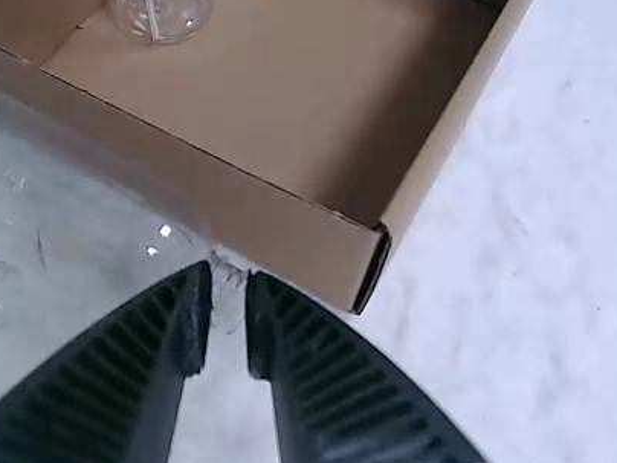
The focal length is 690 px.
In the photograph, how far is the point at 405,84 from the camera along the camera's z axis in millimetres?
268

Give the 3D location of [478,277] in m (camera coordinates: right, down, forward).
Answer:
(0.056, 0.015, 0.232)

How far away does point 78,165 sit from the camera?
0.767 ft

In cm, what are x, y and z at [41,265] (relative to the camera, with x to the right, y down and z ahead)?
(-8.5, 1.1, 21.7)

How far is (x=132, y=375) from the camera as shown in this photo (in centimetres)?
10.5

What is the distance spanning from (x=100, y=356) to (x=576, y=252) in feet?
0.593

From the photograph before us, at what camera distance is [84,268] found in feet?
0.715

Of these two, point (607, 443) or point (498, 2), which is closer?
point (607, 443)

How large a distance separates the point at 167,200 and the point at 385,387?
13.5cm

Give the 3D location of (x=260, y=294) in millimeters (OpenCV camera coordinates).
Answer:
(-9, 12, 134)

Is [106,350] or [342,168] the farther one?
[342,168]

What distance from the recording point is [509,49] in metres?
0.284

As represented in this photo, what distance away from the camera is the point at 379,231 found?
0.575 feet

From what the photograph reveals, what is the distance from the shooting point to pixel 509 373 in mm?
217

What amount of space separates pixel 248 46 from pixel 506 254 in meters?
0.126

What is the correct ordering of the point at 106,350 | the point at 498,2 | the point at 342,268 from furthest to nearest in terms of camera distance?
the point at 498,2
the point at 342,268
the point at 106,350

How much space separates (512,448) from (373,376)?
117 millimetres

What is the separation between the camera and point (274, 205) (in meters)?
0.189

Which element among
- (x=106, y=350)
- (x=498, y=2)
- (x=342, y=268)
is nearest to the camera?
(x=106, y=350)

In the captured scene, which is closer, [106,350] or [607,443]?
[106,350]

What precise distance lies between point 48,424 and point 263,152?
0.165 m

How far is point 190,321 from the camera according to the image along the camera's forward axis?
13.1 cm

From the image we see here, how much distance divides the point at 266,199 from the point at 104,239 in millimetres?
66
